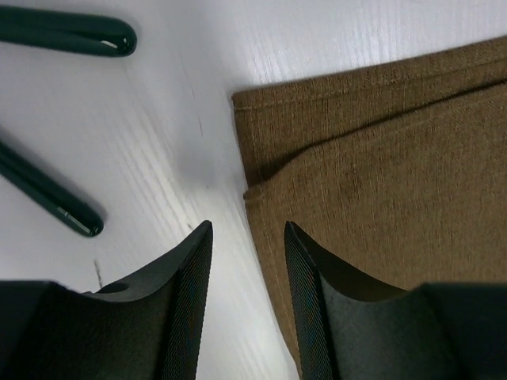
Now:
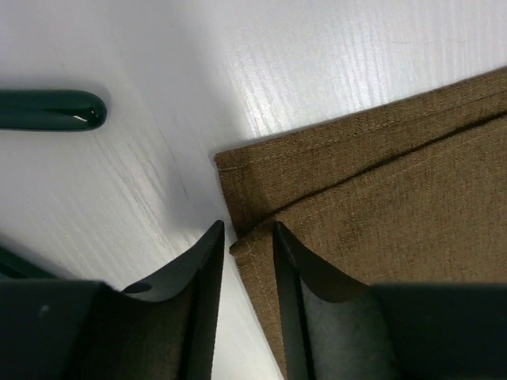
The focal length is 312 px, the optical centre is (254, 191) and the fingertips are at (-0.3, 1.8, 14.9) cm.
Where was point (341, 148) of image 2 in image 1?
[349, 99]
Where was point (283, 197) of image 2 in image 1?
[292, 143]
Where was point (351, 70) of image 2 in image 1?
[364, 24]
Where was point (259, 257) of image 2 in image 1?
[267, 202]
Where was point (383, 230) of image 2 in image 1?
[382, 185]
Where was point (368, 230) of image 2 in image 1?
[368, 183]
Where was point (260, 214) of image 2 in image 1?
[268, 157]
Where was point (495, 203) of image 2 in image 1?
[489, 170]
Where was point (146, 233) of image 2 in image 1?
[161, 166]
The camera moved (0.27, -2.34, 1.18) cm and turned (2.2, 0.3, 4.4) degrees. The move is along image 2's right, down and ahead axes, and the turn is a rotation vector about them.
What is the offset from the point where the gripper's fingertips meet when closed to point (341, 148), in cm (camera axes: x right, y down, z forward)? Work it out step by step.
In image 1: (349, 99)
Lens distortion: small
Without the rotation = (349, 99) rotated by (-2.2, -0.3, -4.4) degrees = (339, 105)
Parallax in y = 105 - 148 = -43 px
Pixels from centre = 105 - 191 = -86 px
Depth = (focal length * move down - pixels from centre * move ahead) / parallax = (312 * (-2.34) - (-86) * 1.18) / (-43) = (-730.08 - (-101.48)) / (-43) = -628.6 / (-43) = 14.6 cm
Right of the camera = (x - centre x) * depth / focal length = (341 - 254) * 14.6 / 312 = 4.1 cm
Down from the camera = (y - centre y) * depth / focal length = (148 - 191) * 14.6 / 312 = -2.0 cm
Offset = (right, down, depth) - fingertips = (4.1, -2.0, 14.6) - (-0.3, 1.8, 14.9) = (4.4, -3.8, -0.3) cm
Between the fingers? no
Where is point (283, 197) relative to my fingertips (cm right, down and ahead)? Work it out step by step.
In image 1: (292, 143)
Lens distortion: small
Without the rotation = (292, 143) rotated by (-2.2, -0.3, -4.4) degrees = (287, 153)
Parallax in y = 153 - 197 = -44 px
Pixels from centre = 153 - 191 = -38 px
Depth = (focal length * move down - pixels from centre * move ahead) / parallax = (312 * (-2.34) - (-38) * 1.18) / (-44) = (-730.08 - (-44.84)) / (-44) = -685.24 / (-44) = 15.6 cm
Right of the camera = (x - centre x) * depth / focal length = (283 - 254) * 15.6 / 312 = 1.4 cm
Down from the camera = (y - centre y) * depth / focal length = (197 - 191) * 15.6 / 312 = 0.3 cm
Offset = (right, down, depth) - fingertips = (1.4, 0.3, 15.6) - (-0.3, 1.8, 14.9) = (1.7, -1.5, 0.7) cm
Between the fingers? no
